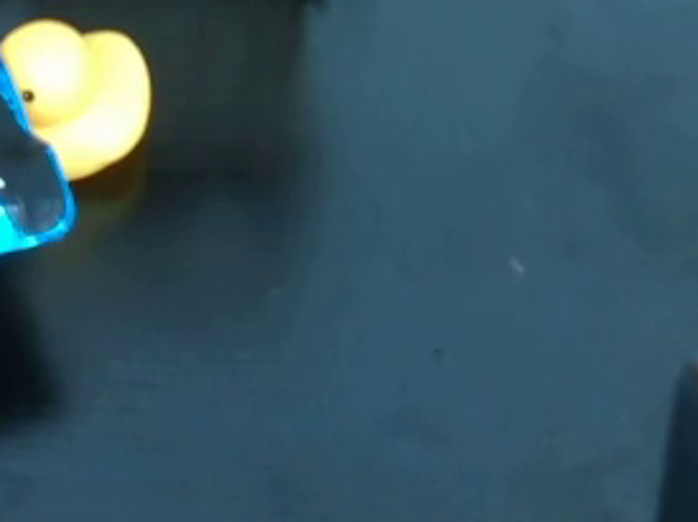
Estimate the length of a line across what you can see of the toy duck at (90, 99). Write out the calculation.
Physical size ~ 4.4 cm
Edge pixels: (52, 22), (121, 159)
Apparent size = sqrt((121 - 52)**2 + (159 - 22)**2) = 153 px
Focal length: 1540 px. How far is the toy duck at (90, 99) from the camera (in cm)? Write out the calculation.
Depth = focal length * physical size / apparent size = 1540 * 4.4 / 153 = 44.3 cm
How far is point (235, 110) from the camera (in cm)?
47.8
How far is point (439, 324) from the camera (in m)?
0.42
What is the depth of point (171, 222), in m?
0.44
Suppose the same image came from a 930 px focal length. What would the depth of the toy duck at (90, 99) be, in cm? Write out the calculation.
Depth = focal length * physical size / apparent size = 930 * 4.4 / 153 = 26.7 cm
